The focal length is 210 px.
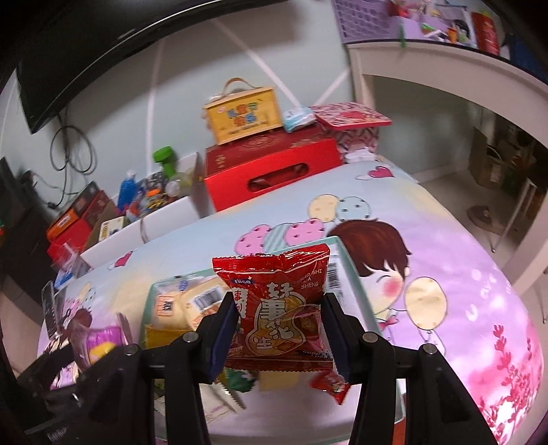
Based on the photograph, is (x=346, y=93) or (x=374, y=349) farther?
(x=346, y=93)

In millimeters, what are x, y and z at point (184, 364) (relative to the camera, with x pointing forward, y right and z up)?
(60, -33, -44)

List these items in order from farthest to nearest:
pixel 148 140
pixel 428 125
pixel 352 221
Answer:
pixel 428 125
pixel 148 140
pixel 352 221

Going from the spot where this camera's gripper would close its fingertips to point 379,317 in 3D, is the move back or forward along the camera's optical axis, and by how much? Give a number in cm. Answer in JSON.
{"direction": "forward", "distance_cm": 7.4}

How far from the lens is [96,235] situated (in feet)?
1.667

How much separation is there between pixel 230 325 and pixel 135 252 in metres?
0.431

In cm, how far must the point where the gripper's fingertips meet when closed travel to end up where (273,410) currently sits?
14.2

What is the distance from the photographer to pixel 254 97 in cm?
48.5

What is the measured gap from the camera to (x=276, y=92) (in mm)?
570

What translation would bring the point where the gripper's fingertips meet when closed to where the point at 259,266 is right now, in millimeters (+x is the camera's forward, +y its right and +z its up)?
(-9, -12, 22)

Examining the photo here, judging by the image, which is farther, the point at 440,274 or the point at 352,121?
the point at 352,121

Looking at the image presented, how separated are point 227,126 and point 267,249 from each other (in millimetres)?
419

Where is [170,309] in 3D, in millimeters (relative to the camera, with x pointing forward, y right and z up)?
(233, -135, -86)

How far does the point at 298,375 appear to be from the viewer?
18.7cm

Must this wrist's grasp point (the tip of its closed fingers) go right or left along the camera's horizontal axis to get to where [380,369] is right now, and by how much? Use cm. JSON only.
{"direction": "right", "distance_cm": 3.4}

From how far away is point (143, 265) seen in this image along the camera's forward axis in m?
0.366

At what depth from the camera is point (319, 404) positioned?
0.160 metres

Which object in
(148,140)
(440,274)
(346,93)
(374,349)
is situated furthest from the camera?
(346,93)

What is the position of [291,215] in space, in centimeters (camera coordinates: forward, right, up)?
(35.9, 2.4, 4.5)

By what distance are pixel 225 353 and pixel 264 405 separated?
0.147 meters

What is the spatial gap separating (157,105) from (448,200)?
4.659 feet

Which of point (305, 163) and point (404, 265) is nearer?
point (404, 265)

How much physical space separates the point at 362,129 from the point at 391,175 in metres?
0.256

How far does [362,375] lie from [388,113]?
3.254ft

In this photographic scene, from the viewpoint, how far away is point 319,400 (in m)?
0.163

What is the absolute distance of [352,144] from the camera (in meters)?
0.552

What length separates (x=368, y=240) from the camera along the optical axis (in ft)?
0.897
